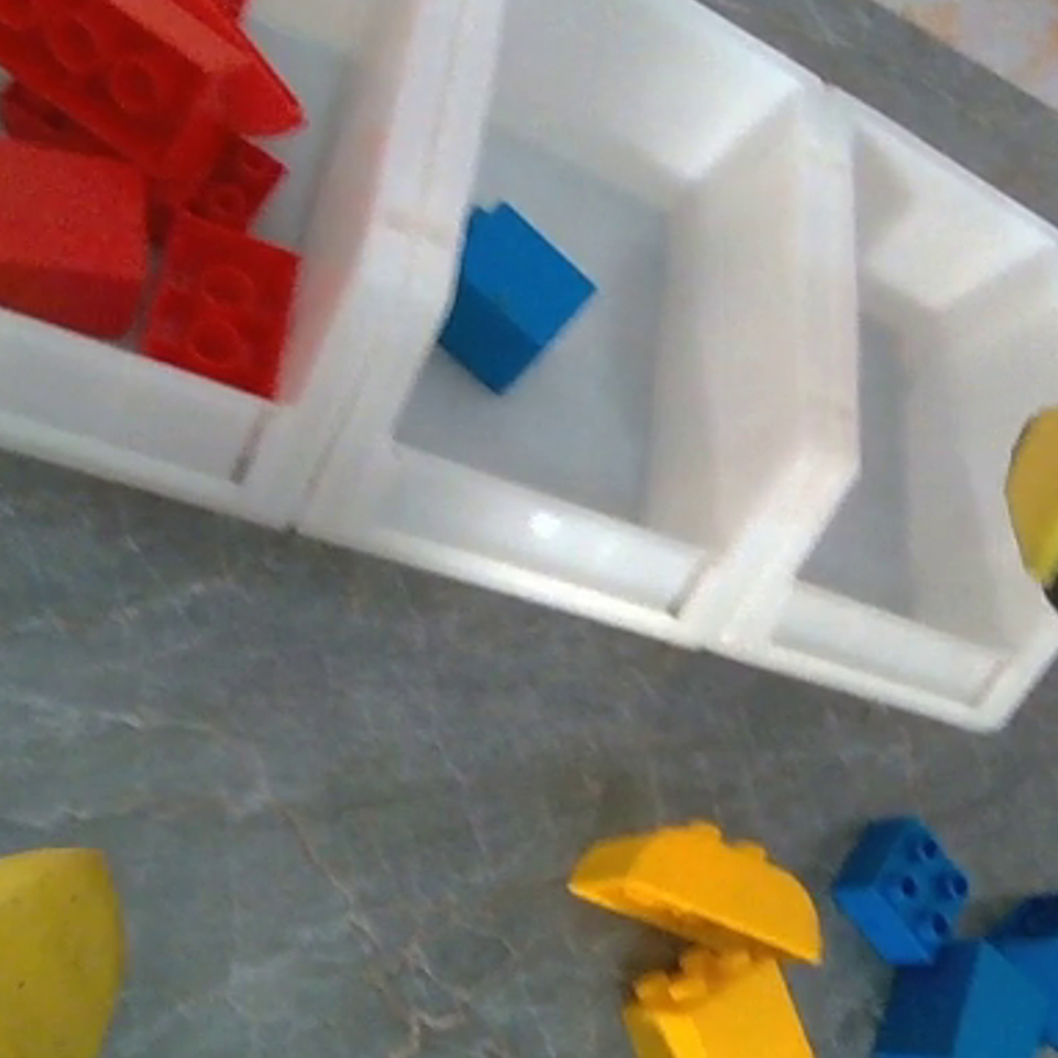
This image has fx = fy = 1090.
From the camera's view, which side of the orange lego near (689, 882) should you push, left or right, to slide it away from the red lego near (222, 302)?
left

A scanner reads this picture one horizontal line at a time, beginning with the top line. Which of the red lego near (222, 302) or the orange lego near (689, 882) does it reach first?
the red lego

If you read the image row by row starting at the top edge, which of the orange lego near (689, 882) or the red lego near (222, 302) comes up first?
the red lego

